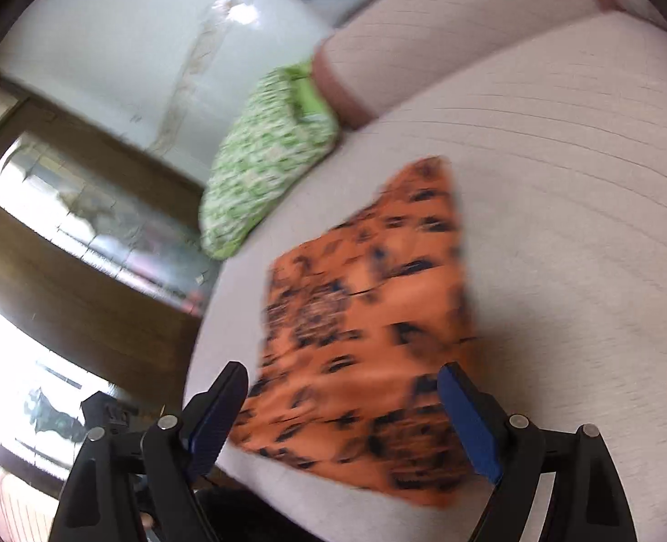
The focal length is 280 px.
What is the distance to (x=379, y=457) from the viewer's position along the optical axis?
0.137 meters

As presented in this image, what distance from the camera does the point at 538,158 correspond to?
0.201 meters

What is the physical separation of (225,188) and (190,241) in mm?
685

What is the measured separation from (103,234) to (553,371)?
55.67 inches

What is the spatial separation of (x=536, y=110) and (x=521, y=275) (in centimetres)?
21.9

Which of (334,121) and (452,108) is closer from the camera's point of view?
(452,108)

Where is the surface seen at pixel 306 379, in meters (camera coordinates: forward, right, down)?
(0.219, -0.022, 0.089)

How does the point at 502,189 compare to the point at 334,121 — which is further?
the point at 334,121

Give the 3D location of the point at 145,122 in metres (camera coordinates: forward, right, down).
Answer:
(1.004, -0.919, -0.741)

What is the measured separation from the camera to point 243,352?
18.57 inches

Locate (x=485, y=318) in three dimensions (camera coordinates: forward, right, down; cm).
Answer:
(18.4, 11.2, 3.4)

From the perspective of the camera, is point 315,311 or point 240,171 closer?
point 315,311

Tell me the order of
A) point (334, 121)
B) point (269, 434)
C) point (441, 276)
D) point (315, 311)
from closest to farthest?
point (441, 276) < point (269, 434) < point (315, 311) < point (334, 121)

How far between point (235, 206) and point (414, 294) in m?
0.603

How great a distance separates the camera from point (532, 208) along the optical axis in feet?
0.621

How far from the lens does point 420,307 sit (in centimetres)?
17.8

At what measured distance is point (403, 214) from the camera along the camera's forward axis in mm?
242

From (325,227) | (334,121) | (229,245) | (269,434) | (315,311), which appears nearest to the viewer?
(269,434)

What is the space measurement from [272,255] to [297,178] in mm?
206

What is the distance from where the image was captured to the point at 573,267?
143 mm

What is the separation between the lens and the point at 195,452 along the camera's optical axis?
61mm

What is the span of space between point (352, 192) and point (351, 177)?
0.048 metres

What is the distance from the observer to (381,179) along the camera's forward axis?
1.287 ft
